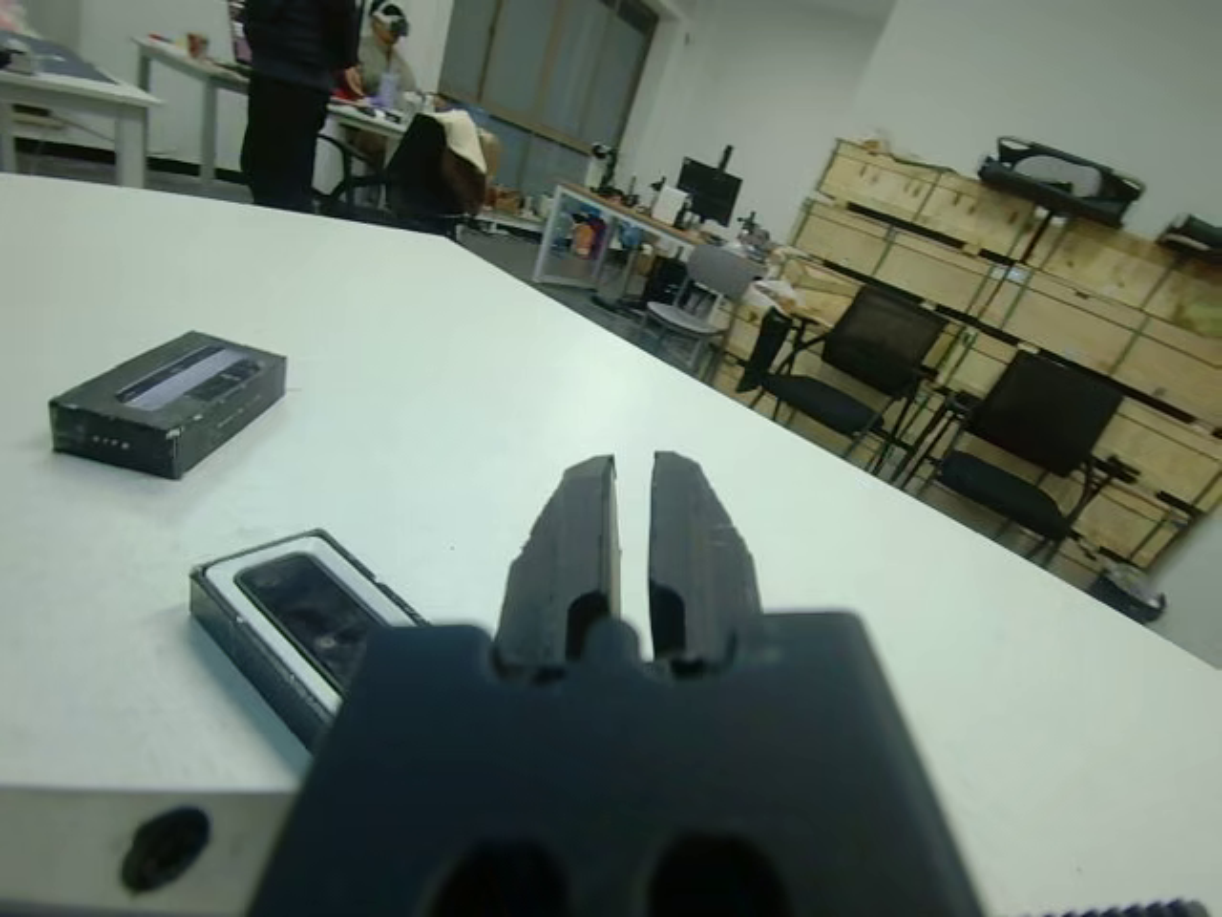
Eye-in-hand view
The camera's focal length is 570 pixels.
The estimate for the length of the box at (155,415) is 4.4 inches.
